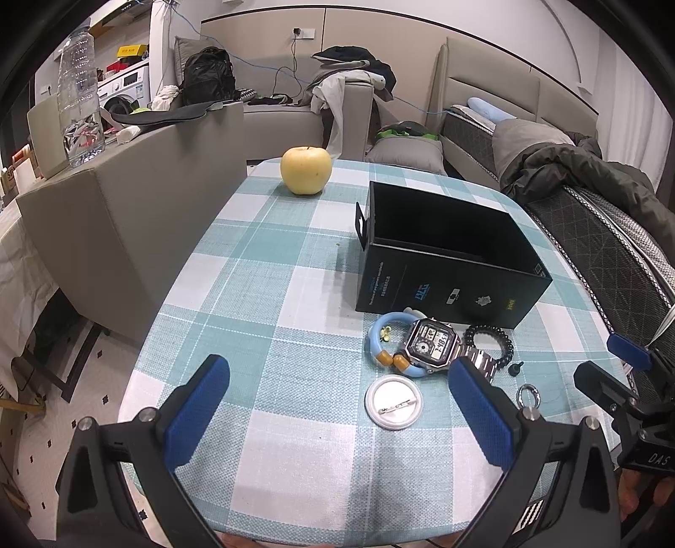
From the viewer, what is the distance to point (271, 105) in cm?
116.5

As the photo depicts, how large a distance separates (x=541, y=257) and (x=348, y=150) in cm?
116.5

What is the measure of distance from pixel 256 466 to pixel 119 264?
28.7cm

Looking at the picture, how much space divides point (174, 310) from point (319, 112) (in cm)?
124.5

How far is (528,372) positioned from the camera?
0.623 feet

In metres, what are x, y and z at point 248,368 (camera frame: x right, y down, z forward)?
(-0.066, 0.060, 0.179)

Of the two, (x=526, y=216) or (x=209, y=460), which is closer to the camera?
(x=209, y=460)

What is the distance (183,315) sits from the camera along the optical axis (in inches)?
8.01

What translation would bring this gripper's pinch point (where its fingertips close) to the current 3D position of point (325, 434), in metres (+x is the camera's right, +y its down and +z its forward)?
(-0.008, 0.062, 0.021)

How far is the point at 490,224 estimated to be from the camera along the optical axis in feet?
0.874

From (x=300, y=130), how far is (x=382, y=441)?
4.491ft

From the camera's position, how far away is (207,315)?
0.681ft

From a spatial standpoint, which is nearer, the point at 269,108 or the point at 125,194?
the point at 125,194

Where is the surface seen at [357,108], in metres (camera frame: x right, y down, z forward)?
(0.104, -0.898, 1.079)

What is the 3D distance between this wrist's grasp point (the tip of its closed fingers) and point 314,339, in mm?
75

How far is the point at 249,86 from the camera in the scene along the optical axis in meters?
1.320

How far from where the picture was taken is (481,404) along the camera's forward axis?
0.076 metres

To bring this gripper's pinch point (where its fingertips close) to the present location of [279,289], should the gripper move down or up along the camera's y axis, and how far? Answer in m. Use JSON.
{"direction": "up", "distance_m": 0.032}

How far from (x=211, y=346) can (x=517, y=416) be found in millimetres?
202

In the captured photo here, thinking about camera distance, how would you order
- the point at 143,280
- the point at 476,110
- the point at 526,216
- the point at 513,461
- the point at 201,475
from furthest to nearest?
1. the point at 476,110
2. the point at 526,216
3. the point at 143,280
4. the point at 201,475
5. the point at 513,461

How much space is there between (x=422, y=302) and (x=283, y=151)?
1335mm

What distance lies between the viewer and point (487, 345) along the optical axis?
209 millimetres

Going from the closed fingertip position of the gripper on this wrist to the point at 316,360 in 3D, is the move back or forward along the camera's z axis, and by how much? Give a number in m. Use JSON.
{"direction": "forward", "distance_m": 0.060}

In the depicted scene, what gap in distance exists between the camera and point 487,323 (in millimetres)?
222

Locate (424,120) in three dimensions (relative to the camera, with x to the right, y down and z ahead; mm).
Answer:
(660, -1259, 1591)

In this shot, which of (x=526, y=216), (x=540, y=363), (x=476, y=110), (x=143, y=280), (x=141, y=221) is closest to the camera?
(x=540, y=363)

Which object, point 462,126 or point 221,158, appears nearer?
point 221,158
